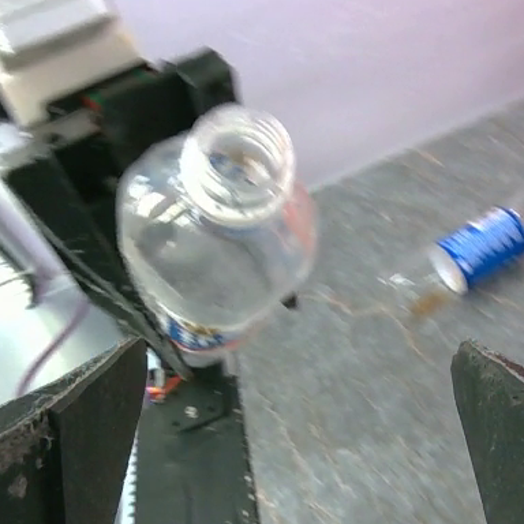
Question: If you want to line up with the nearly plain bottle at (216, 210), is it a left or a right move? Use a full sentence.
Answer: In the photo, the nearly plain bottle at (216, 210) is found to the left of the gripper.

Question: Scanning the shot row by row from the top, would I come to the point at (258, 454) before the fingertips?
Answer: No.

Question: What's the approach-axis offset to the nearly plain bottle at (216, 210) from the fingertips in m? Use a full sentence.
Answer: The approach depth from the fingertips to the nearly plain bottle at (216, 210) is about 0.028 m.

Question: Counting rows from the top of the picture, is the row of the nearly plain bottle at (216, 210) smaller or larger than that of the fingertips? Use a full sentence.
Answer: The row number is smaller for the nearly plain bottle at (216, 210).

